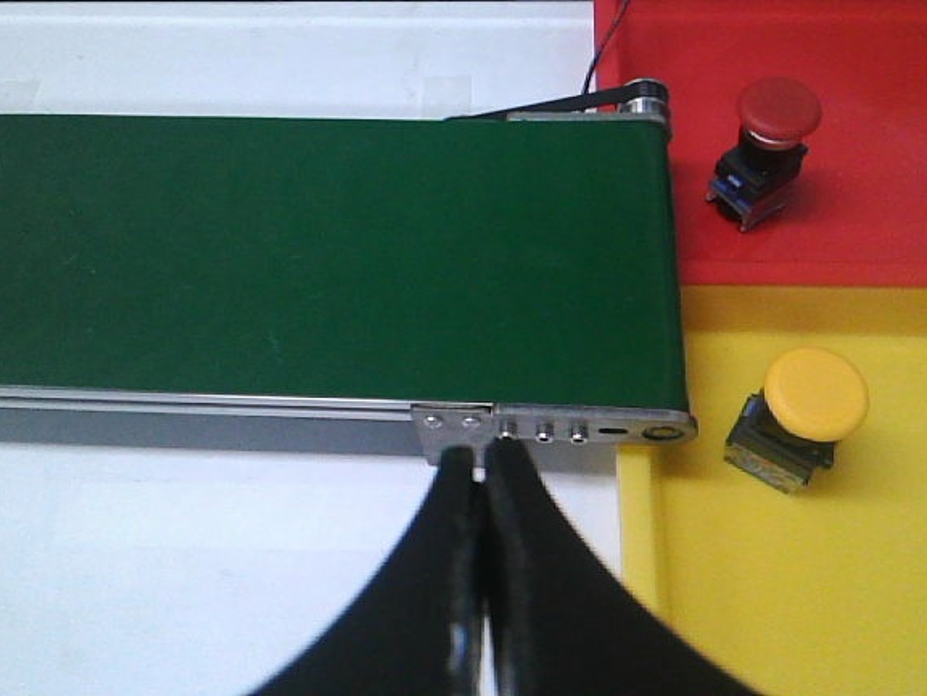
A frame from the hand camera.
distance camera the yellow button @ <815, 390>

about 302 millimetres

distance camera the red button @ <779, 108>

about 371 millimetres

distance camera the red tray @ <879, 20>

about 503 millimetres

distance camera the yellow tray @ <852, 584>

about 338 millimetres

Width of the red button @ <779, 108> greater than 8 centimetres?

no

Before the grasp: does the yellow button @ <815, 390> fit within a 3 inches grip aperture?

yes

